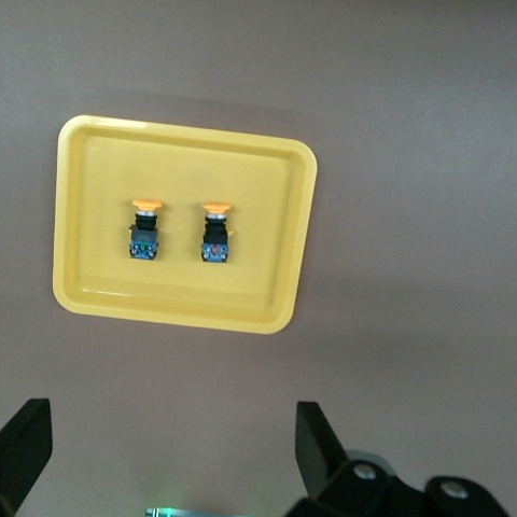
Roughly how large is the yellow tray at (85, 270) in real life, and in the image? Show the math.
Actual size ≈ 33.5 cm
Edge pixels: (55, 211), (305, 240)
Apparent size = √((305 - 55)² + (240 - 211)²) = 252 px
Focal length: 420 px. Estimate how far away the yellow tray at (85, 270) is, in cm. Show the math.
Distance = focal length × actual size / apparent size = 420 × 33.5 / 252 = 55.8 cm
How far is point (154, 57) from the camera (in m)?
0.532
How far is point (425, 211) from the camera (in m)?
0.572
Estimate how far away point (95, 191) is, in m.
0.569
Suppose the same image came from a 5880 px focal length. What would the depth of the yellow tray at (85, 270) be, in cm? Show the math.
Distance = focal length × actual size / apparent size = 5880 × 33.5 / 252 = 781.7 cm
